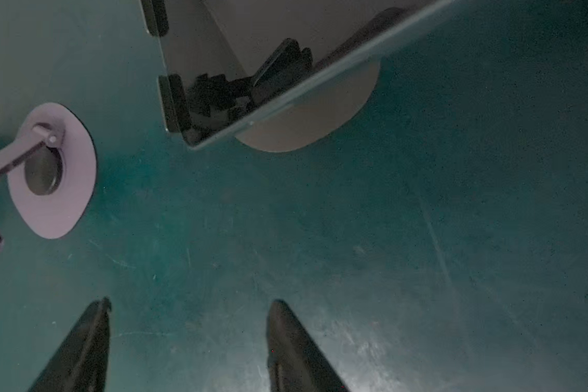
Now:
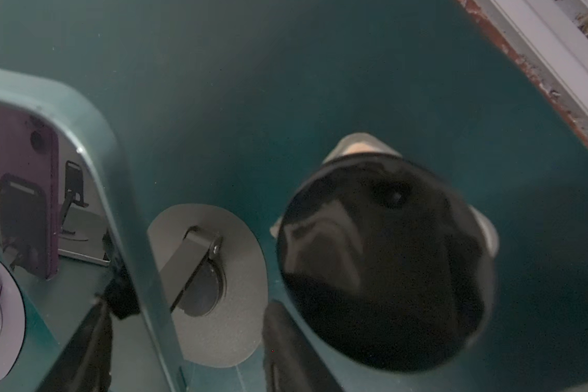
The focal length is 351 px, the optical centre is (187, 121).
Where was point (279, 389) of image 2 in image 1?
on the gripper
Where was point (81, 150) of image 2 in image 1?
moved
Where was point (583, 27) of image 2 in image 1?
out of view
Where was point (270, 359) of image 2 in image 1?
on the gripper
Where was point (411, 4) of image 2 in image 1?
out of view
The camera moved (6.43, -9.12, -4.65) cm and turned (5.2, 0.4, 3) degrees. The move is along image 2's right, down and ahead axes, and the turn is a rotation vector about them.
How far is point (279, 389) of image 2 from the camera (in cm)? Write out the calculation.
Same point in image 1: it moves with the camera, so can't triangulate
Estimated depth ≈ 7.2 cm
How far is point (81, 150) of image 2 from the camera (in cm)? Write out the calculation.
Same point in image 1: it moved, so can't triangulate
Estimated depth ≈ 5.8 cm
